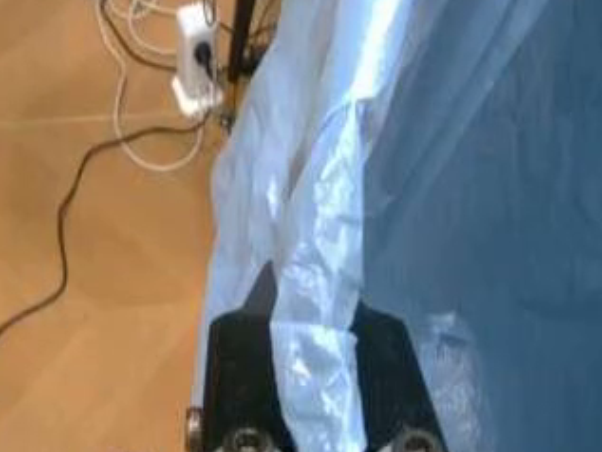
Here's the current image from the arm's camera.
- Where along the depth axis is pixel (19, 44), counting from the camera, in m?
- Depth: 1.402 metres.
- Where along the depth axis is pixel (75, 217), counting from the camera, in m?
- Depth: 1.167 metres.
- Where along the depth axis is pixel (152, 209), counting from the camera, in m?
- Depth: 1.203 metres.
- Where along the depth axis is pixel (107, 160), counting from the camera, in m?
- Depth: 1.251 metres.
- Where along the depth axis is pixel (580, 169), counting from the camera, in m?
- Depth: 0.207 metres.
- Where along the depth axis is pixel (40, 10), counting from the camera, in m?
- Depth: 1.475 metres.
